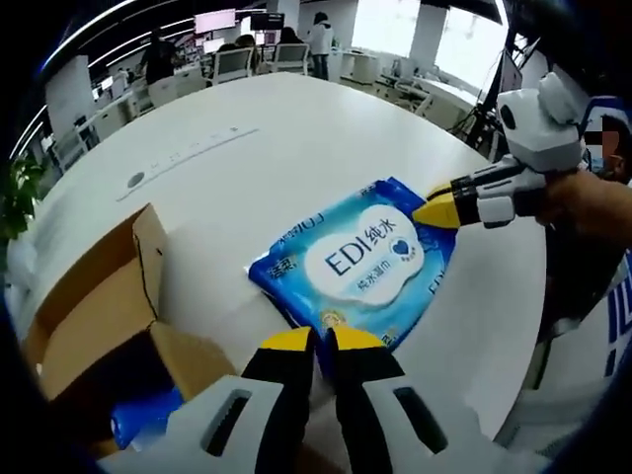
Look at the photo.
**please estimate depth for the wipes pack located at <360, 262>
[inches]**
Roughly 6.1 in.

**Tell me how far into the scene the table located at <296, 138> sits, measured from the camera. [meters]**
Roughly 0.322 m.

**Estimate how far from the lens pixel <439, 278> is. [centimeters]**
Roughly 15.5 cm.

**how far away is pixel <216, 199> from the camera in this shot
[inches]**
Roughly 8.9 in.

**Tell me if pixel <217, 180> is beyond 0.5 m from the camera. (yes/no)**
No.

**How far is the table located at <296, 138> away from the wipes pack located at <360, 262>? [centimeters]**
Roughly 25.8 cm.

